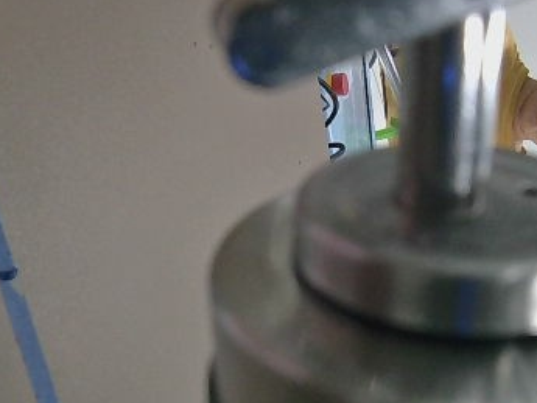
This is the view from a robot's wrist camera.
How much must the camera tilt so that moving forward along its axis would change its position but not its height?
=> ~22 deg
